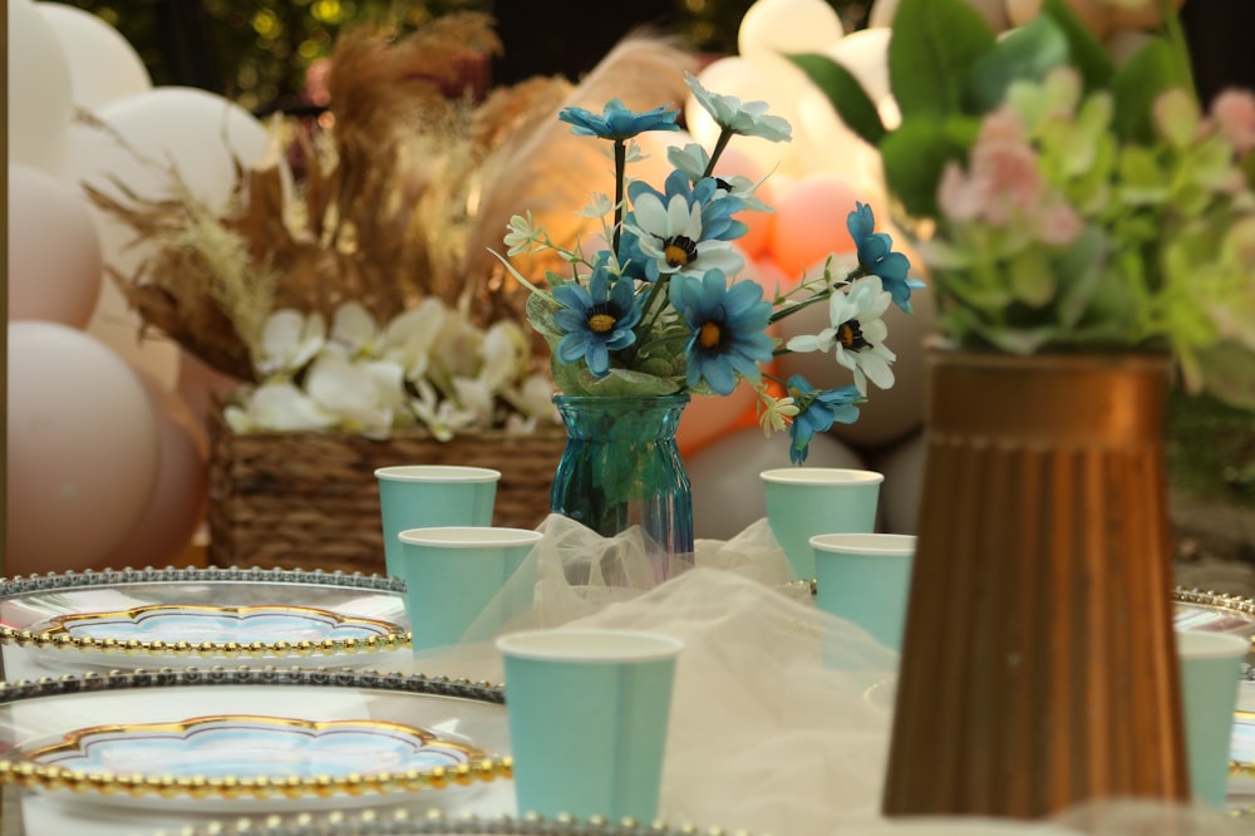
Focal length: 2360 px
the depth at the artificial flower arrangement located at x=698, y=289? I need it in metres. No need to be exact.
1.2
How far is the pink balloon located at x=170, y=488 located from the artificial flower arrangement located at x=698, y=289? I need it in metres. No need to be exact.
1.3
Guess how far the wicker basket is from the lens. I need it in metres. No need to be exact.
2.2
What distance separates point x=1167, y=693 from the camera? I need it in metres. No need to be exact.
0.9
Tell me the distance between the mint green paper cup located at x=587, y=719 and the wicker basket located at x=343, y=491. I need it in metres. No need to be exact.
1.2
Please report the distance between the lens and the mint green paper cup located at x=587, y=719. I need it in metres. No need to be exact.
1.0
Which object, the pink balloon located at x=170, y=488 or the gold ribbed vase located at x=1038, y=593, has more distance to the camera?
pink balloon
If I'm looking through this camera, how far away is the white balloon located at x=147, y=175? I need it in metres. No need to be exact.
2.4
